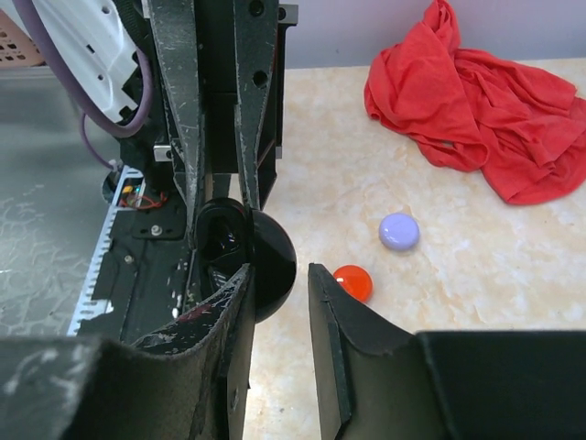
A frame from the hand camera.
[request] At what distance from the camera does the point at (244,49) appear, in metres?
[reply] 0.172 meters.
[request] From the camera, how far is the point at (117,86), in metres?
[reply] 0.361 meters or so.
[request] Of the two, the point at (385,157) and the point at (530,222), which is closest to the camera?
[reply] That would be the point at (530,222).
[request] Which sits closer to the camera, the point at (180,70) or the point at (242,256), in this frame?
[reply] The point at (242,256), by the look of it.
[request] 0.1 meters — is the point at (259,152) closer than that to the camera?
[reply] No
